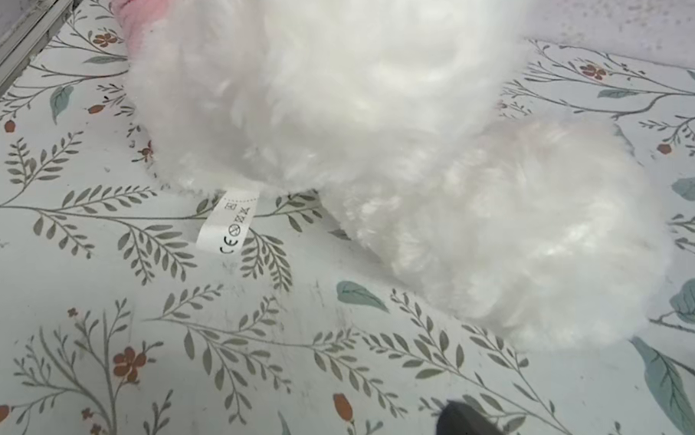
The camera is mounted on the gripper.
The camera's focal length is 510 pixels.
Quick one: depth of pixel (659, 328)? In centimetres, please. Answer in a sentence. The depth is 28 centimeters.
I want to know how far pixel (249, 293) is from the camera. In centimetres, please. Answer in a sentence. It's about 23 centimeters away.
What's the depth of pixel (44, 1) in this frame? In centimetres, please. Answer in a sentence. It's about 38 centimeters away.
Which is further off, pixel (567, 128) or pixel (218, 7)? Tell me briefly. Farther: pixel (567, 128)
